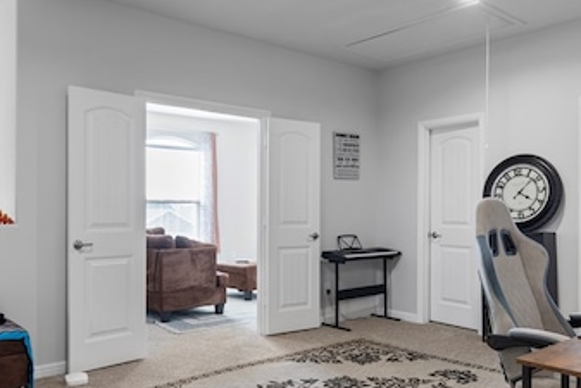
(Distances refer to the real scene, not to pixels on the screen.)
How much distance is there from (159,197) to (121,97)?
14.0 feet

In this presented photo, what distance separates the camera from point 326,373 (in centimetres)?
384

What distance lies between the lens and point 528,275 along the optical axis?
2.55 m

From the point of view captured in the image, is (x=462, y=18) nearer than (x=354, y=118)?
Yes

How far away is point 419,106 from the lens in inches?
223

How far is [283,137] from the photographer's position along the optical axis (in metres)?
5.15

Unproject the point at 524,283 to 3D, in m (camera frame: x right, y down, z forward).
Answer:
(1.07, 0.41, 2.52)

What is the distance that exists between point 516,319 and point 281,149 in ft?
10.3

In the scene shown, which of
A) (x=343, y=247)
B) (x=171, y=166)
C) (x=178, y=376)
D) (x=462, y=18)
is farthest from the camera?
(x=171, y=166)

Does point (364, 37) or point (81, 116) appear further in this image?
point (364, 37)

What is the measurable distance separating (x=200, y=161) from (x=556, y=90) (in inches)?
210

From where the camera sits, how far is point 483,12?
14.3 feet

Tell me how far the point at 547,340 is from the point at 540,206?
9.39 feet

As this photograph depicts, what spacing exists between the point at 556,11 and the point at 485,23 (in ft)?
1.72

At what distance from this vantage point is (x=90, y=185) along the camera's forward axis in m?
3.92

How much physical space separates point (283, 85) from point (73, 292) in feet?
8.82

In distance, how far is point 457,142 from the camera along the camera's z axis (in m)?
5.43

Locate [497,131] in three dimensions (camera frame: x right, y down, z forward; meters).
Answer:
(1.87, -0.56, 5.02)

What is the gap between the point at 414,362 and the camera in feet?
13.4

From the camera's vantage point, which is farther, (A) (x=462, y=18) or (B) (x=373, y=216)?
(B) (x=373, y=216)

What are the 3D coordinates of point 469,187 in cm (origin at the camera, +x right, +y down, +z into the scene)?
(172, -6, 530)

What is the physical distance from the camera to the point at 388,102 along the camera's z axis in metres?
6.00

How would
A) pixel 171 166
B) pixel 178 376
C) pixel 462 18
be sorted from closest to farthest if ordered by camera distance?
1. pixel 178 376
2. pixel 462 18
3. pixel 171 166
